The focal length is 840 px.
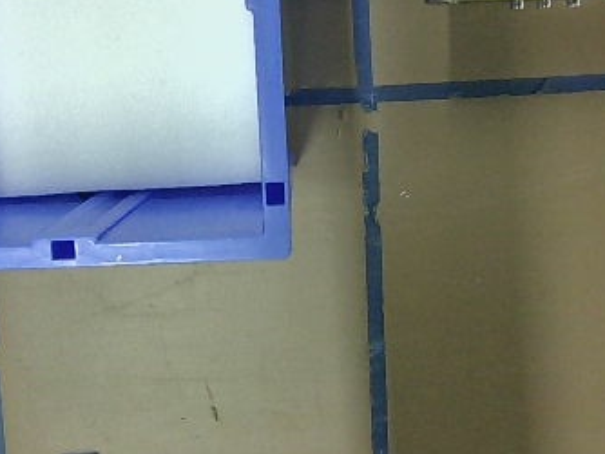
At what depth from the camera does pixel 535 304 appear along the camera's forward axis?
1.695 ft

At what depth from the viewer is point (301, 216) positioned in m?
0.508

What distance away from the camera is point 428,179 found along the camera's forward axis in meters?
0.503

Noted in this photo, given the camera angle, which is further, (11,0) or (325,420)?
(325,420)

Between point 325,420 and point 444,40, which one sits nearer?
point 444,40

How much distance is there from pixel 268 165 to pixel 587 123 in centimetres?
22.8

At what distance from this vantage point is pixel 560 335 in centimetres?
52.0

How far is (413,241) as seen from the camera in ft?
1.674

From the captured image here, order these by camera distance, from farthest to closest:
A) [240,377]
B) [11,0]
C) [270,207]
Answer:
[240,377]
[11,0]
[270,207]

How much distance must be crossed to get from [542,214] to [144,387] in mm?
267

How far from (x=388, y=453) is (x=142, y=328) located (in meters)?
0.172

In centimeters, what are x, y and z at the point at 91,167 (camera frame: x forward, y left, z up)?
(46.9, 11.9, 3.4)

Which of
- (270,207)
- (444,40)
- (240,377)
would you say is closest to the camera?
(270,207)

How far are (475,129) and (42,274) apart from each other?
27.8 cm

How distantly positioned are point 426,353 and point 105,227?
0.225 m

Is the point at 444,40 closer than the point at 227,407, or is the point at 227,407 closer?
the point at 444,40

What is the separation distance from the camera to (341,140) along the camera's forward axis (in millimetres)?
499

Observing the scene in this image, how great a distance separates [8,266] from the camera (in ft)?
1.217

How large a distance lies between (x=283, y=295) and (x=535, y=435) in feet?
0.588

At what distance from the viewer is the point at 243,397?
53.1 cm

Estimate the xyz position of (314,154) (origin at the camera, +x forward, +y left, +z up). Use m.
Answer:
(0.501, -0.007, 0.044)

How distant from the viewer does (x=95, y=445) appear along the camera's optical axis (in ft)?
1.767

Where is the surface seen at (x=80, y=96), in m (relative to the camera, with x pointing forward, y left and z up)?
(0.463, 0.124, 0.073)
